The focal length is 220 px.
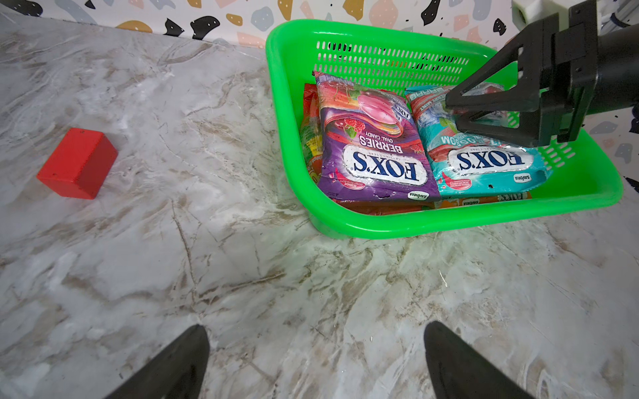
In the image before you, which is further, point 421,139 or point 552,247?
point 552,247

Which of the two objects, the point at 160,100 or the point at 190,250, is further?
the point at 160,100

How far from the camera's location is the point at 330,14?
15.40 inches

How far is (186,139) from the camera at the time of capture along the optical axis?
0.268 metres

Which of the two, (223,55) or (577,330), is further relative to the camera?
(223,55)

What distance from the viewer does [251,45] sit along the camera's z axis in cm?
40.9

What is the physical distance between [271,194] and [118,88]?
0.778 ft

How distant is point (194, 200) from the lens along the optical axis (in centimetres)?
23.5

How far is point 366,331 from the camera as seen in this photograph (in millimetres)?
210

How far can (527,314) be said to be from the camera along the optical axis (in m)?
0.252

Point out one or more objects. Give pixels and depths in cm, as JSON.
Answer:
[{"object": "small red block", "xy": [78, 162], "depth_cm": 20.0}, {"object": "teal bag", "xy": [483, 165], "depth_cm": 23.5}, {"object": "purple bag", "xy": [373, 151], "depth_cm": 21.5}]

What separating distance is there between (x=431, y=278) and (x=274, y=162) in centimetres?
22.1

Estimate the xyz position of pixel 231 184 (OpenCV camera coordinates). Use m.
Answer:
(-0.095, -0.025, 0.253)

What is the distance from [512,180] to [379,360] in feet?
0.738

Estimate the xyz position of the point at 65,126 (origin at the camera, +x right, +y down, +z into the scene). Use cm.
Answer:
(-27.4, -8.4, 24.5)

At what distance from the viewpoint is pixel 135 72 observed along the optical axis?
0.301 m

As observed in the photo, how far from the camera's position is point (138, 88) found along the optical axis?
0.290 m

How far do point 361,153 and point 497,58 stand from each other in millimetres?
141
